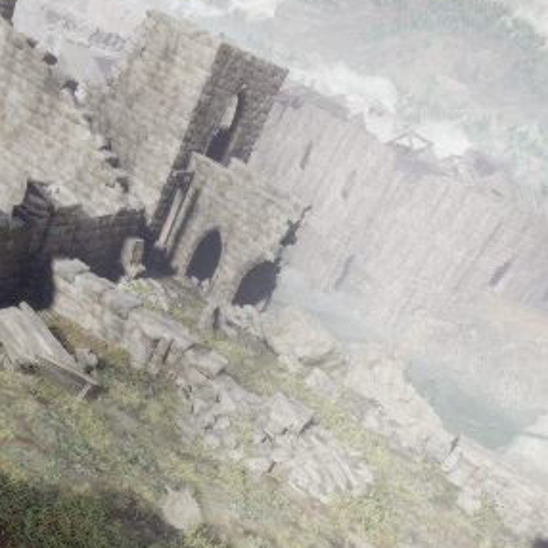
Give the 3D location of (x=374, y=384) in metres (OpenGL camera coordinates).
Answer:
(4.07, -4.74, -26.15)

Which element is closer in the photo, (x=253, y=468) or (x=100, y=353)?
(x=253, y=468)

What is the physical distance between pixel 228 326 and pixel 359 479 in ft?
31.1

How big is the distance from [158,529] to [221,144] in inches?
963

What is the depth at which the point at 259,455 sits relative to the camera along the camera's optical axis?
16.0 m

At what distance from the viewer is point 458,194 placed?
50898 millimetres

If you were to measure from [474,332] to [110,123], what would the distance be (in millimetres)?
30636

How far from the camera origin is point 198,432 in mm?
16067

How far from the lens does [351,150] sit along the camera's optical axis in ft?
203

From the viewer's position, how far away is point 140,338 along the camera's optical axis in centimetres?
1819

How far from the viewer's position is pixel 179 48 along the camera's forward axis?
90.9 ft

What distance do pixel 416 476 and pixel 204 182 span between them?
52.6 feet

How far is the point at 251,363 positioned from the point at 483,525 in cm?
904

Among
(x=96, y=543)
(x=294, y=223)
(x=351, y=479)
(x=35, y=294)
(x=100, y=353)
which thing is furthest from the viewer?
(x=294, y=223)

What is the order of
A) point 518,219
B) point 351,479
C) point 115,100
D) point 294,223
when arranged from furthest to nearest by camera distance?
1. point 518,219
2. point 115,100
3. point 294,223
4. point 351,479

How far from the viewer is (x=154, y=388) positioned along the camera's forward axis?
17.6 m

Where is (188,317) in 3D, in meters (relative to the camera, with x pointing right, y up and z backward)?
(-3.47, -1.79, -24.18)

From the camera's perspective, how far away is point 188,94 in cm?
2756

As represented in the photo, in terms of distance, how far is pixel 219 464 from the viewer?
1529 centimetres

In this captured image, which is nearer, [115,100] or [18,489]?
[18,489]

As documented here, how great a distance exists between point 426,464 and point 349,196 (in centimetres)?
4224

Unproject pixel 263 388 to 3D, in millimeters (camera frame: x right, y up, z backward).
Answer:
(-422, -3915, -20552)

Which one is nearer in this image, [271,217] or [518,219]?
[271,217]
